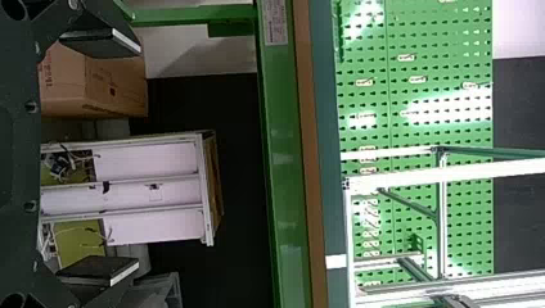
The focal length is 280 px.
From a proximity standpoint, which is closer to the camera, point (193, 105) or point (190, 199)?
point (190, 199)

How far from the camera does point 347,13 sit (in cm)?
121.2

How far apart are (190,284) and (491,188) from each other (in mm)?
1515

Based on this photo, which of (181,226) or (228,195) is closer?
(181,226)

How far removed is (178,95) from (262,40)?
870mm

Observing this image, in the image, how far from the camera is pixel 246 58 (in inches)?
51.93

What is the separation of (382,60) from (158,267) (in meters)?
1.397

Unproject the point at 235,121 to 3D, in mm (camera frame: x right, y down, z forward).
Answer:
(-163, -158, 1259)

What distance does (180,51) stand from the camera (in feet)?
4.275

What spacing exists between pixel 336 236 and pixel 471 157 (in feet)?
4.156

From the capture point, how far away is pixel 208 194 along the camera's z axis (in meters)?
0.885

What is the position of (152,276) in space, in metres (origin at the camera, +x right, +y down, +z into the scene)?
(-0.526, 0.533, 1.215)

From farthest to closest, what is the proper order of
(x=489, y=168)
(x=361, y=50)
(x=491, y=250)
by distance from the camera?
(x=491, y=250)
(x=361, y=50)
(x=489, y=168)

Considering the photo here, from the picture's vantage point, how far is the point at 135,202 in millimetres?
868

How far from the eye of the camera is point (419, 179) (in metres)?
0.421

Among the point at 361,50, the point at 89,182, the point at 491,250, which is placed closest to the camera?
the point at 89,182

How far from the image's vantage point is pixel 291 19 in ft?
1.562

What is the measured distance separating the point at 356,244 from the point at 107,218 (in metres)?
1.038

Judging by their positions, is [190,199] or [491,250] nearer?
[190,199]

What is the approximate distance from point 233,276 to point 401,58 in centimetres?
127.9

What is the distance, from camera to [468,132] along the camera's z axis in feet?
4.246

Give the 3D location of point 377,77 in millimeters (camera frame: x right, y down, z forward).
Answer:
(475, -354, 1246)

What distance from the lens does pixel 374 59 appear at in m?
1.239
